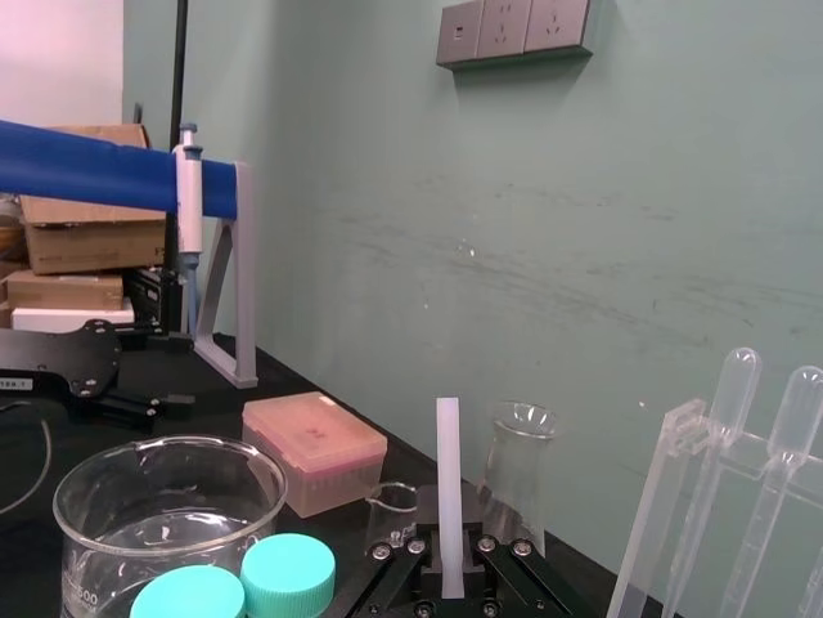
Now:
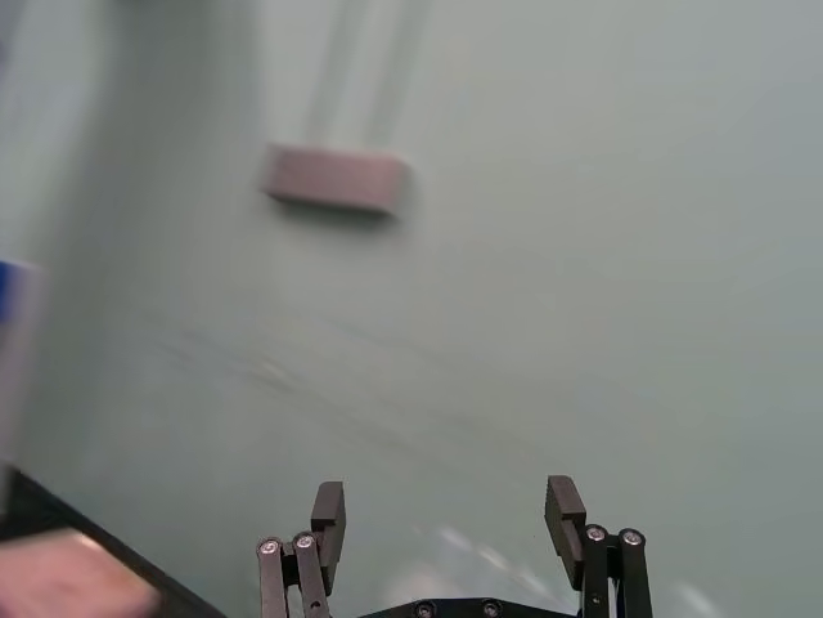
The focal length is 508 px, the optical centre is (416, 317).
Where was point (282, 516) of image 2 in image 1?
[492, 396]
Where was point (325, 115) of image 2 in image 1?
out of view
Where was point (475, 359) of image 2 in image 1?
[707, 207]
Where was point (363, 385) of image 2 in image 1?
[567, 256]
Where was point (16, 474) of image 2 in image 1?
[261, 352]
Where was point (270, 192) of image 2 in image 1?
[444, 64]
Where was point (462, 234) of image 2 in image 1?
[682, 54]
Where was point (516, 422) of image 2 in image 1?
[768, 277]
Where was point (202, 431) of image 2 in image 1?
[408, 320]
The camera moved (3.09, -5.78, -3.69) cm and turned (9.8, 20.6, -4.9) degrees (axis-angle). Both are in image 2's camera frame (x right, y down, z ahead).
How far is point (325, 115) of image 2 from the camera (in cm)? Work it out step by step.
Same point in image 1: out of view, so can't triangulate
Depth by eye ~ 89.6 cm
